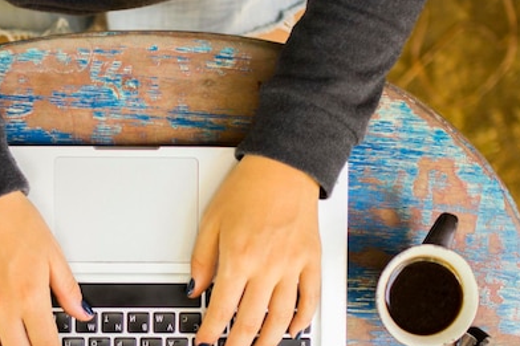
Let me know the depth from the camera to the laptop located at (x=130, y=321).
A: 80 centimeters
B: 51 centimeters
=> A
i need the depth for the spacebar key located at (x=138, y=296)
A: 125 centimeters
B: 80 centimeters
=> B
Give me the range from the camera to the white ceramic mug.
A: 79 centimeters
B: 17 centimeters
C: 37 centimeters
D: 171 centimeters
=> A
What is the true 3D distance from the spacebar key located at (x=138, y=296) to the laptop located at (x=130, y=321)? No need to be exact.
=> 2 centimeters
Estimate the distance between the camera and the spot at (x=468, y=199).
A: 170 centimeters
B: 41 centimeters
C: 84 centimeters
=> C
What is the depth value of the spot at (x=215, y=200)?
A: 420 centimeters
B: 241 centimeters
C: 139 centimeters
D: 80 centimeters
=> D
